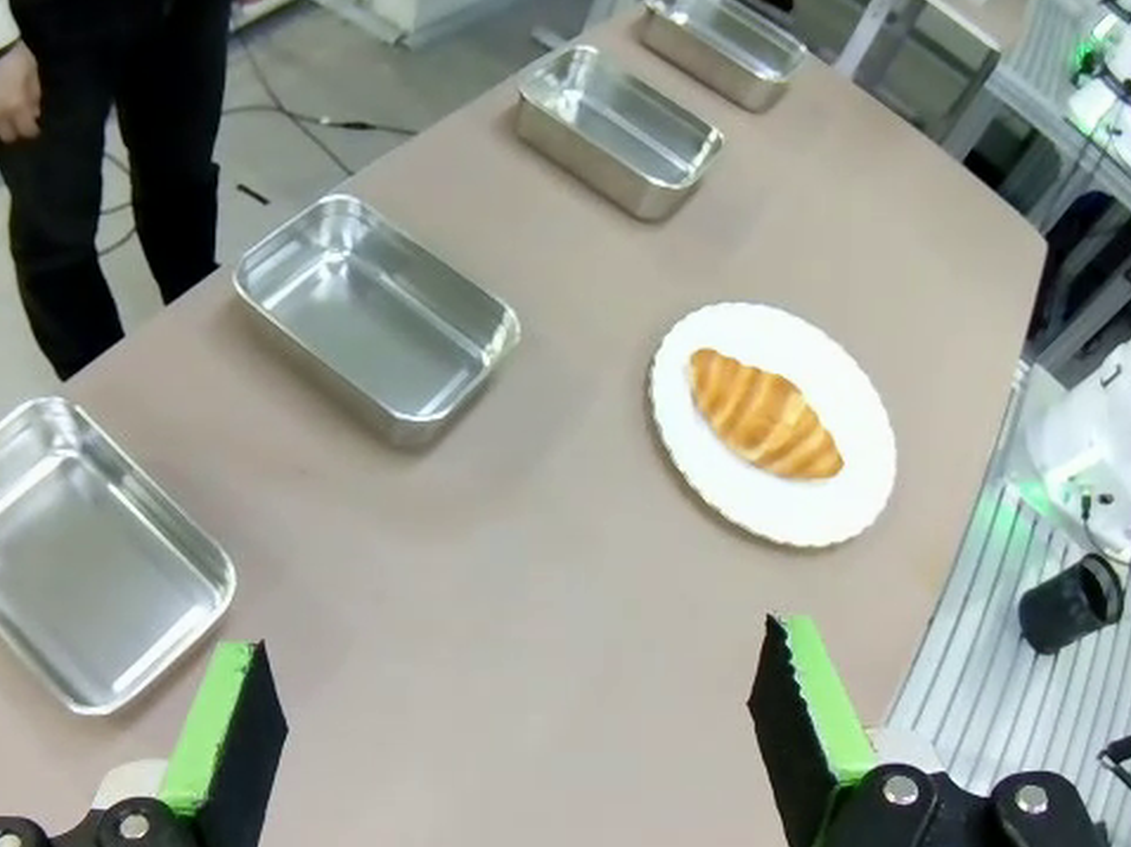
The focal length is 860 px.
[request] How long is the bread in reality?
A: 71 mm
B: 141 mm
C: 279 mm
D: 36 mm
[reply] B
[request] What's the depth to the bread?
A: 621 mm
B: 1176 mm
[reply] A
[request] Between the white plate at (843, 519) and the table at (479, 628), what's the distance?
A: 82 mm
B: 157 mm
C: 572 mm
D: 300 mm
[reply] D
